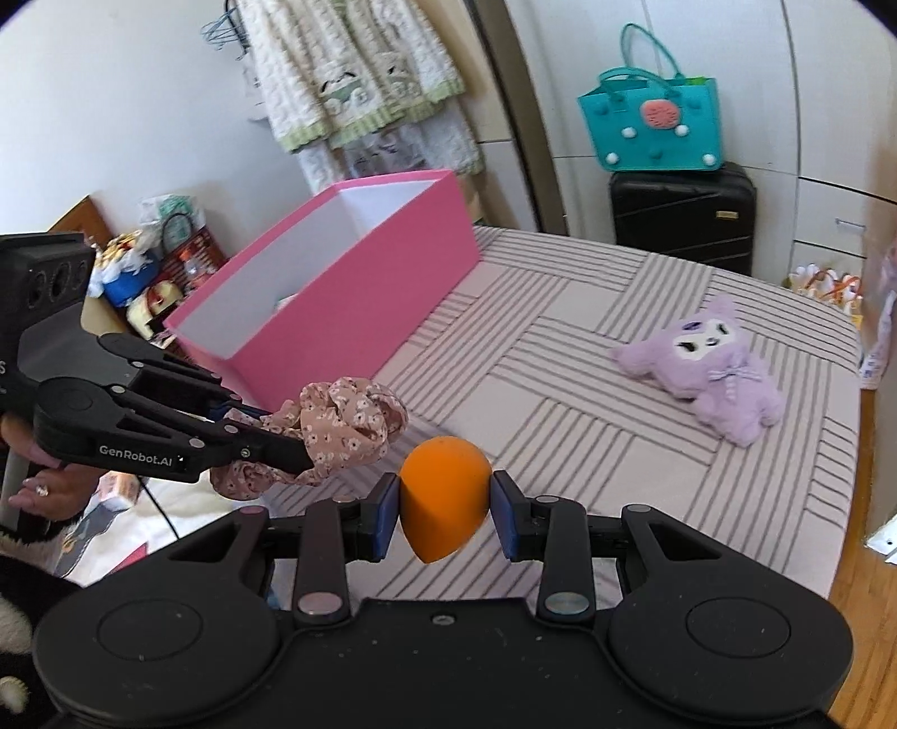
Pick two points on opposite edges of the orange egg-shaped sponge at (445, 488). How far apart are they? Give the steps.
Actual size ≈ 4.3 cm
Edges: (444, 436), (447, 555)
Size in pixels = √((447 - 444)² + (555 - 436)²) = 119 px
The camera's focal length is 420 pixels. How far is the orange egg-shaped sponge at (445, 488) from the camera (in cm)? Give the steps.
Depth = focal length × actual size / size in pixels = 420 × 4.3 / 119 = 15.2 cm
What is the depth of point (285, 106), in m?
0.796
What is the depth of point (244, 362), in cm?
26.7
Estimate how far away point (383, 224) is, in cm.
32.7
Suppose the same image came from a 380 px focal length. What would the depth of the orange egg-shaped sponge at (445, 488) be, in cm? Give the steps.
Depth = focal length × actual size / size in pixels = 380 × 4.3 / 119 = 13.7 cm
